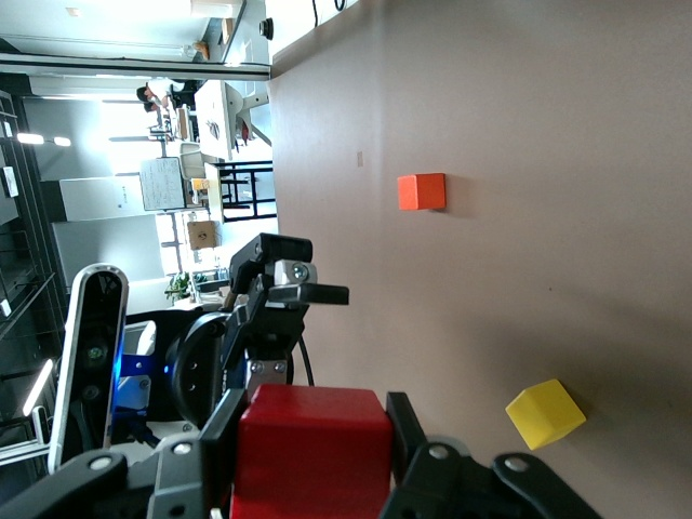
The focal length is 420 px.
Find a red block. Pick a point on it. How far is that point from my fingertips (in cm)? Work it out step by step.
Where the fingertips would meet: at (321, 413), depth ≈ 16.4 cm
Red block: at (314, 443), depth ≈ 13.0 cm
Ahead = object depth - fingertip depth = 13.0 - 16.4 = -3.4 cm
Right of the fingertips ≈ 0.0 cm
Down from the fingertips ≈ -0.3 cm
Total distance = √(ahead² + right² + down²) = √((-3.4)² + 0.0² + (-0.3)²) = 3.4 cm
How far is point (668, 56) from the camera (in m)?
0.317
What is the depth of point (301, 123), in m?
1.086
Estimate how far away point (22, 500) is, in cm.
9.5
